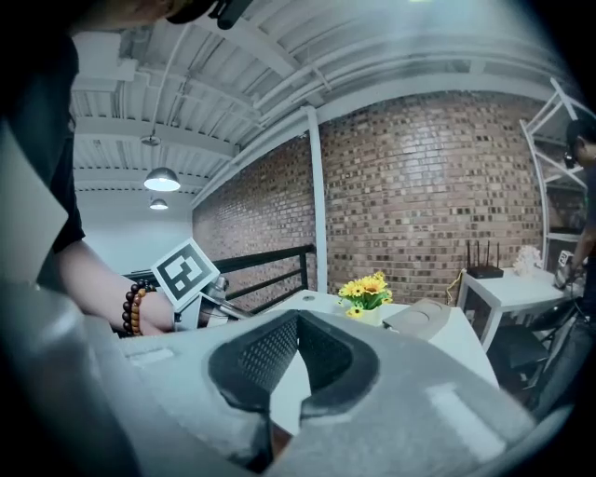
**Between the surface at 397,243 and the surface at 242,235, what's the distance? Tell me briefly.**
About 2.20 m, straight-line.

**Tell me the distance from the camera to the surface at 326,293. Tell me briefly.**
Looks like 1.31 m.

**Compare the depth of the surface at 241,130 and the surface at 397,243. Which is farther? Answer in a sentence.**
The surface at 241,130 is more distant.

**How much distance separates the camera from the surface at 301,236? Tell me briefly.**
Around 1.60 m.

